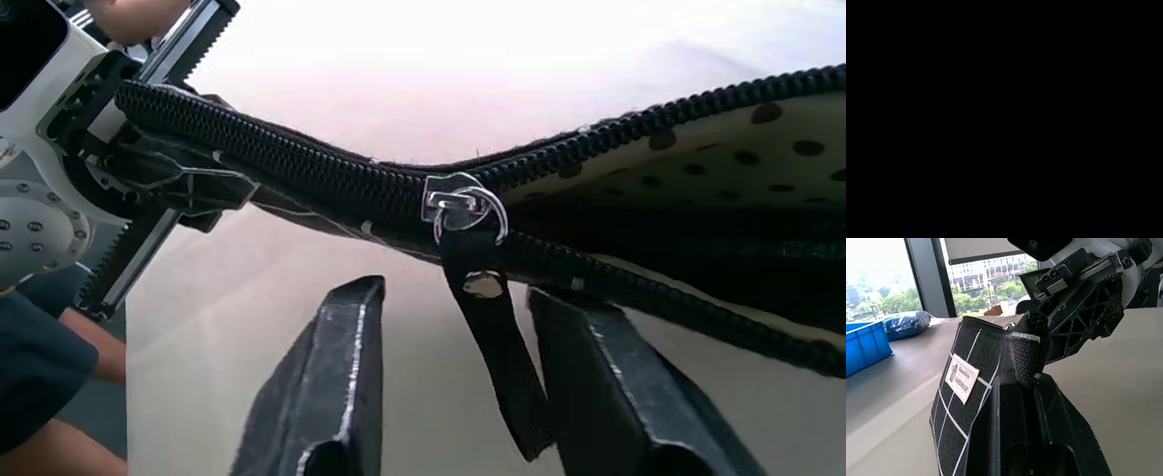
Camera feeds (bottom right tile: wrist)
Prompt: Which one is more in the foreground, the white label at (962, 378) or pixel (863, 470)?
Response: The white label at (962, 378).

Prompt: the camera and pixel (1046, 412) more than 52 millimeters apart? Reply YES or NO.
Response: YES.

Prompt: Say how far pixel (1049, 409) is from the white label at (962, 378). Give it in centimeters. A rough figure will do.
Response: Roughly 11 centimeters.

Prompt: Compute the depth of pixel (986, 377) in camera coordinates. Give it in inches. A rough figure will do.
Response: Roughly 5 inches.

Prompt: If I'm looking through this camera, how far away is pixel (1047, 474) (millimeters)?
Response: Roughly 64 millimeters.

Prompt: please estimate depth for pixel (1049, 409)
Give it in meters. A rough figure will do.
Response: Roughly 0.07 meters.

